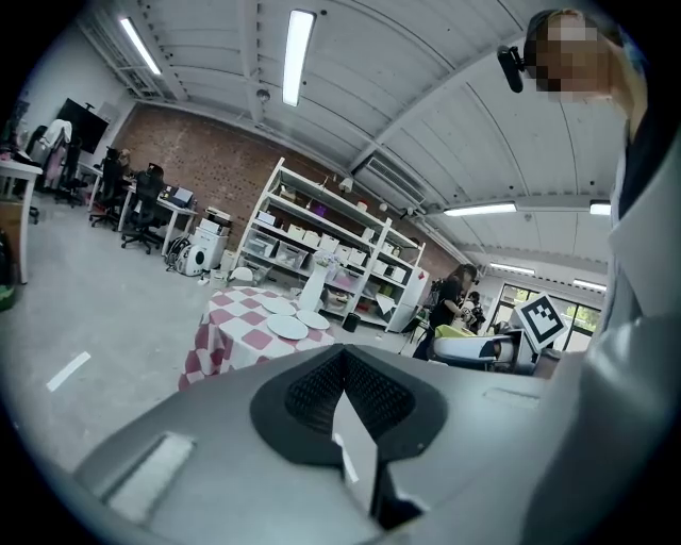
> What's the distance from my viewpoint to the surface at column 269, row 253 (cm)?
Around 209.1cm.
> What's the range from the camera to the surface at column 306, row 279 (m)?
Maybe 2.425m.
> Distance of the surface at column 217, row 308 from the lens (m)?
It's roughly 0.427m from the lens.
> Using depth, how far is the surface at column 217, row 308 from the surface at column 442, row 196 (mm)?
3527mm
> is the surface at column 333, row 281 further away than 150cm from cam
yes
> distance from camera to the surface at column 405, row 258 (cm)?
The surface at column 405, row 258 sits about 353.5cm away.
